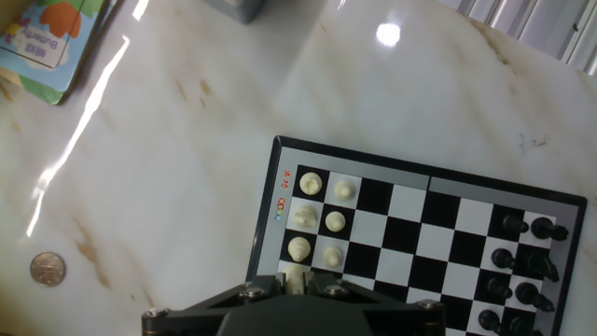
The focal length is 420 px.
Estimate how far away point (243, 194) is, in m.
0.304
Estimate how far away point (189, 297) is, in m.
0.305
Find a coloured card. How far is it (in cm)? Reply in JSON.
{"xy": [42, 37], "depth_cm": 28.8}
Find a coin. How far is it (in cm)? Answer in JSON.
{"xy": [47, 269], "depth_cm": 30.4}
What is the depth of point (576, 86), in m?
0.304
